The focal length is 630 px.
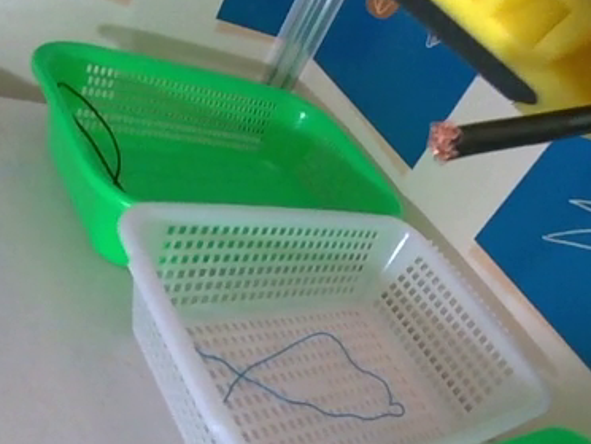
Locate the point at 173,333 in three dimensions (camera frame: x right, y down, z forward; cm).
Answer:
(-7.6, 7.1, 40.4)

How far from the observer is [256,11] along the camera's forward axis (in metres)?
0.86

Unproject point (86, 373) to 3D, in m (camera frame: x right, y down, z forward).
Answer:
(-0.155, 0.114, 0.482)

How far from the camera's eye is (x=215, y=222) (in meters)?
0.53

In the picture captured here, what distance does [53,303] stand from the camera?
52.2 centimetres

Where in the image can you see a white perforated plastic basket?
[185,298]

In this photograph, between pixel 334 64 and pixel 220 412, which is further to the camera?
pixel 334 64

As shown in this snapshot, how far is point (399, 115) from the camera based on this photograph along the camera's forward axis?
780 millimetres

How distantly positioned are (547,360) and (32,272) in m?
0.49

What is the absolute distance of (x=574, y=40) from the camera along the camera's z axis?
80mm

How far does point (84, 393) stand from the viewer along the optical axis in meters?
0.47

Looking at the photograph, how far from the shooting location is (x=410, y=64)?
30.28 inches

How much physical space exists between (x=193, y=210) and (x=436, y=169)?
334 mm

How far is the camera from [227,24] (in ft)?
2.79

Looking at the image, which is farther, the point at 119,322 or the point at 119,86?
the point at 119,86

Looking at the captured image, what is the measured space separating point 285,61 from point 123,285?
1.526 feet

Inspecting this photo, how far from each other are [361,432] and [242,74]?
0.56 metres

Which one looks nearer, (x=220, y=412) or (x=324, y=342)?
(x=220, y=412)
